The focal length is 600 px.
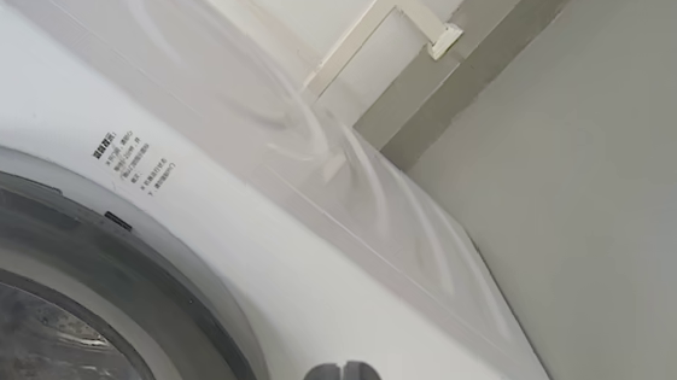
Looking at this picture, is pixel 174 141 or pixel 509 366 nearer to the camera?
pixel 174 141

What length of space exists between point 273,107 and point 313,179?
0.102m

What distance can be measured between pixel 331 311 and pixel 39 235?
0.672ft

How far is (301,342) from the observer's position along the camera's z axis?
0.443 m

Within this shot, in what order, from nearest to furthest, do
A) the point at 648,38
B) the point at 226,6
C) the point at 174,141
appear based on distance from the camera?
the point at 174,141
the point at 648,38
the point at 226,6

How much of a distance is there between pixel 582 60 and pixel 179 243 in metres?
0.685

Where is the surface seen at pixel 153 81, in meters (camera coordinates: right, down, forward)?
(-0.121, -0.071, 0.402)

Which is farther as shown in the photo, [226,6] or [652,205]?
[226,6]

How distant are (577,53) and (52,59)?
2.465 ft

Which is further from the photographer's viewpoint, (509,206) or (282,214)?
(509,206)

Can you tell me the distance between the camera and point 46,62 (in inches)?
13.73

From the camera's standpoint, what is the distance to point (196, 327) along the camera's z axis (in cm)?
37.4

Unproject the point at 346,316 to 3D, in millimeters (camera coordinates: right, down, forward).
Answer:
(8, 95, 436)

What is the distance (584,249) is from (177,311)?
0.461m

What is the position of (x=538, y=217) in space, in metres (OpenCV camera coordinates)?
(0.252, 0.035, 0.738)

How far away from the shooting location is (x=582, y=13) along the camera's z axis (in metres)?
0.949

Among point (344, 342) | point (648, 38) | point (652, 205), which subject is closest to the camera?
point (344, 342)

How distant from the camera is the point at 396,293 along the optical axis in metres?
0.436

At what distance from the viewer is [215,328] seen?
14.93 inches

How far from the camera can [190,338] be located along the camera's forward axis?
0.379m

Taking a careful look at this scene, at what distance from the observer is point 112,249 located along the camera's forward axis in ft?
1.155

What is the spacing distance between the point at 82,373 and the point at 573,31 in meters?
0.825

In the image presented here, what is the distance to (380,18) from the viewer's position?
98.3 cm
